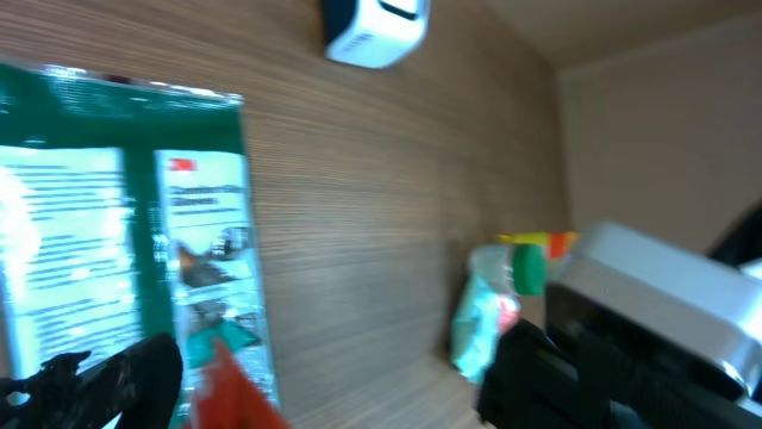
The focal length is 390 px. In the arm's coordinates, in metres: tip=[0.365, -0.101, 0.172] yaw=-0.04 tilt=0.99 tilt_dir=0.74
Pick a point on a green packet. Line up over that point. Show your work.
Green packet: at (131, 261)
Where the gripper would land: (150, 311)
Error right in the image ≈ -0.012 m
Error up in the image ≈ 0.027 m
Image right, in the arm's axes = (cos(yaw), sin(yaw)) = (cos(-0.04), sin(-0.04)) = (0.999, -0.040)
Image up, in the arm's axes = (-sin(yaw), cos(yaw)) = (0.040, 0.999)
Move = error right · image right + error up · image up = -0.012 · (0.999, -0.040) + 0.027 · (0.040, 0.999) = (-0.011, 0.027) m
Goal = tip + move = (0.365, -0.101) + (-0.011, 0.027) = (0.354, -0.074) m
Length of the move = √((-0.011)² + 0.027²) = 0.029 m
Already lined up (within 0.02 m)? 0.029 ≥ 0.02, so no
